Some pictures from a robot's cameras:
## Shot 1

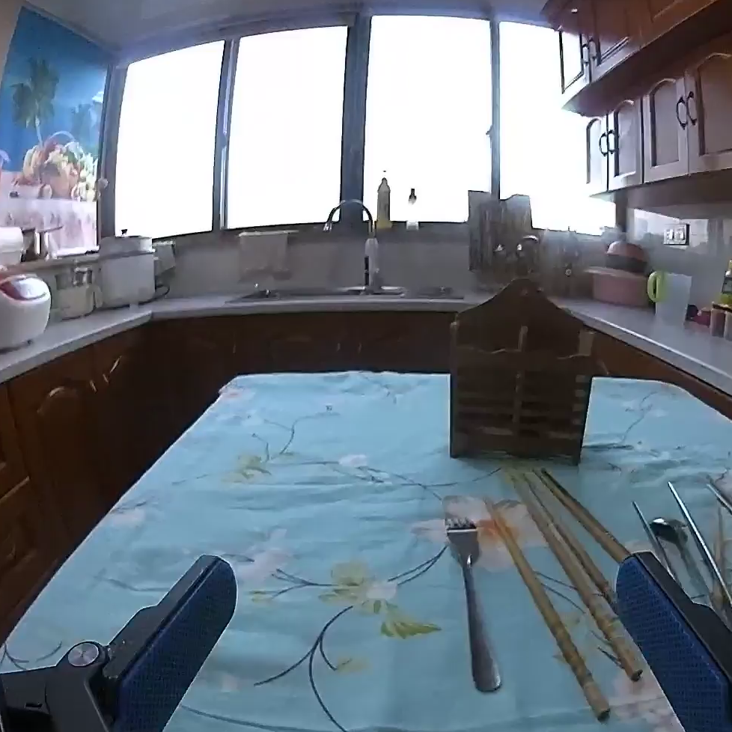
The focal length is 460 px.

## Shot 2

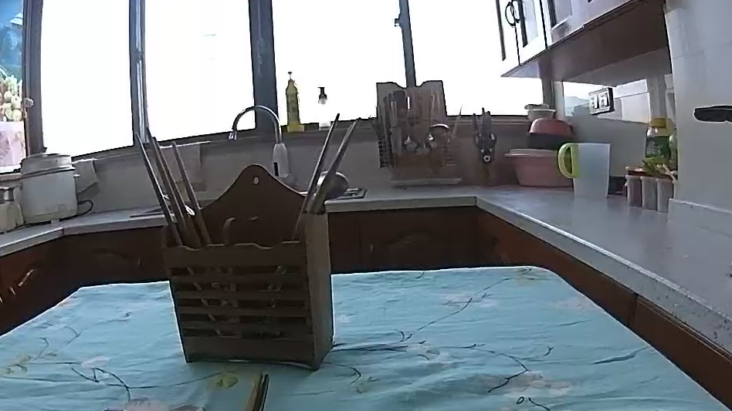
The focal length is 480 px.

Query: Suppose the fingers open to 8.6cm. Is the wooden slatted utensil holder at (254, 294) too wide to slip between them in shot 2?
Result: yes
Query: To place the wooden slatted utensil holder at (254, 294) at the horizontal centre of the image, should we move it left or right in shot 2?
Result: right
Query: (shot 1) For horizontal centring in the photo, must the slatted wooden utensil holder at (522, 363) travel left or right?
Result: left
